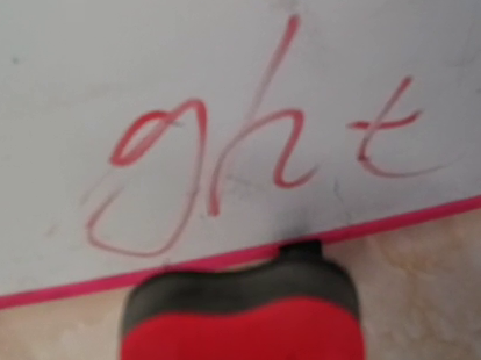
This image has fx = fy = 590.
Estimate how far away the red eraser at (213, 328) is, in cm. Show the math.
Real span ≈ 3.4 cm
Edge pixels: (120, 328), (361, 328)
Span in the image = 361 - 120 = 241 px
Depth = focal length * real span / span in the image = 590 * 3.4 / 241 = 8.3 cm
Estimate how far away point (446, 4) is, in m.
0.140
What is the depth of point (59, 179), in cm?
14.9
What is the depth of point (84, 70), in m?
0.129
